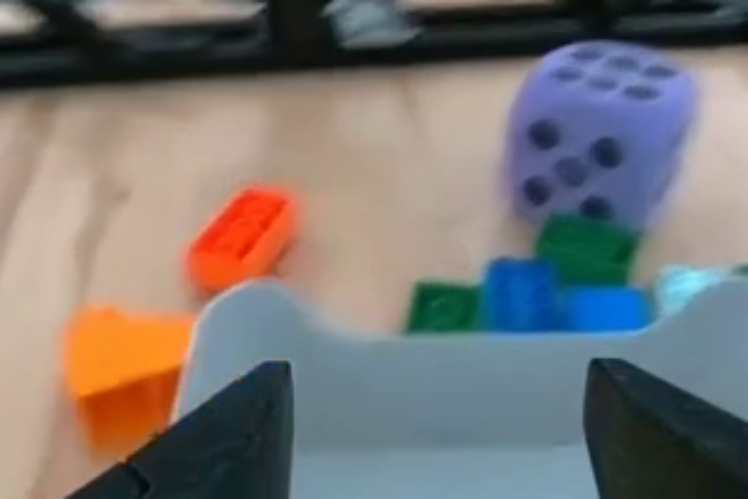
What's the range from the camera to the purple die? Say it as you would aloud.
fifteen inches

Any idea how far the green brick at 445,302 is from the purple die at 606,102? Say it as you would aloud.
five inches

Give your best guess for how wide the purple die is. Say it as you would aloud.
three inches

